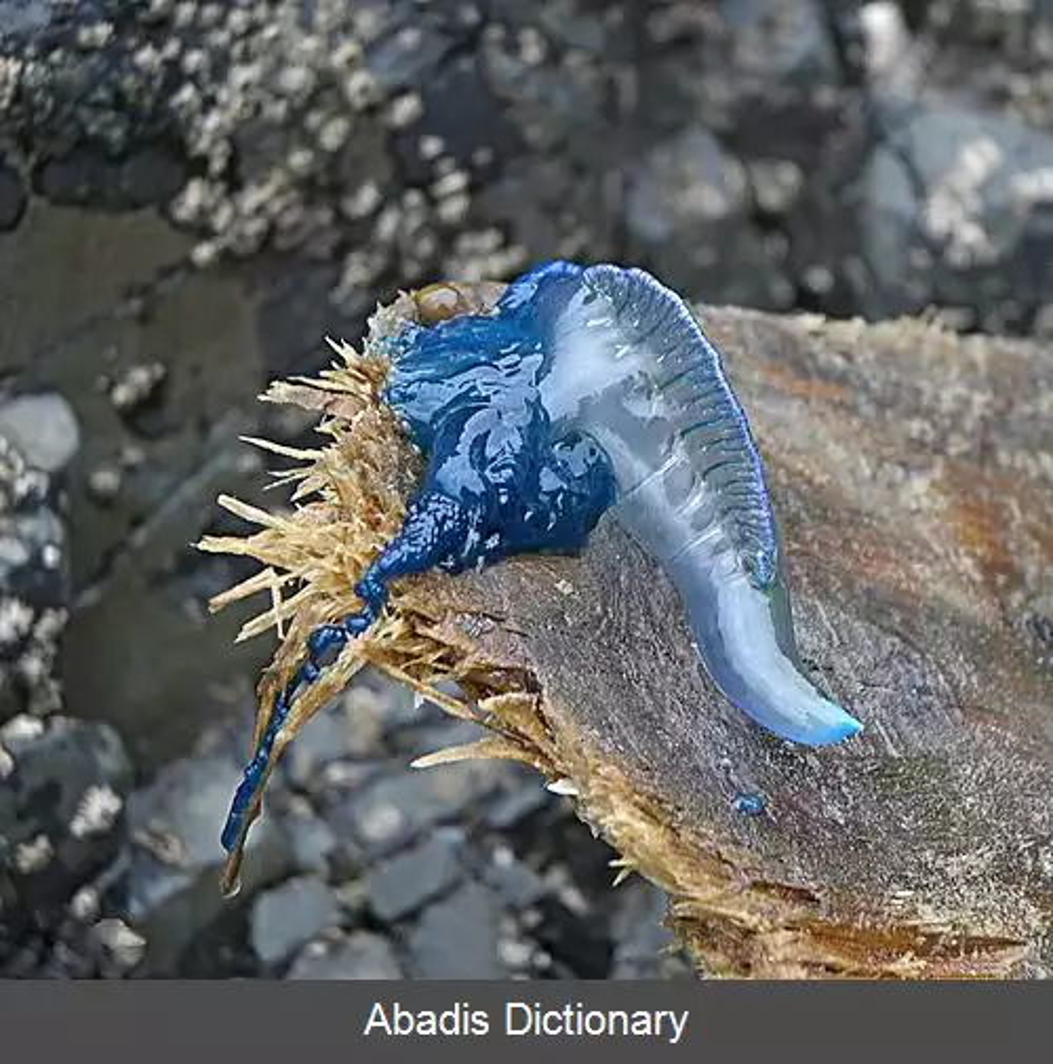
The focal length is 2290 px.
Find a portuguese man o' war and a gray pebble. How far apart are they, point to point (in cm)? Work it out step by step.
Portuguese man o' war: at (584, 458), depth ≈ 24.5 cm
Gray pebble: at (348, 959), depth ≈ 35.4 cm
Offset across the image ≈ 8.1 cm
Depth offset = 35.4 − 24.5 = 10.9 cm
Straight-line distance = √(offset across the image² + depth offset²) = √(8.1² + 10.9²) = 13.6 cm
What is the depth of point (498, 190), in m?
0.383
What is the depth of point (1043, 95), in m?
0.412
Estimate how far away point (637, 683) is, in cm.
24.0
